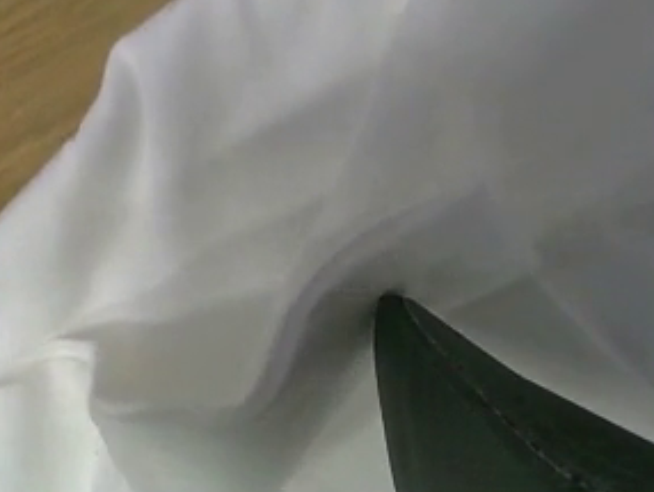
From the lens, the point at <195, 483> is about 194 millimetres away.
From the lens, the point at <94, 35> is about 178 millimetres away.
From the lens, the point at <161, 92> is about 169 millimetres away.
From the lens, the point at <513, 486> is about 86 millimetres away.
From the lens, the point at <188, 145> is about 170 millimetres away.
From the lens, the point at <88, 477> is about 211 millimetres away.
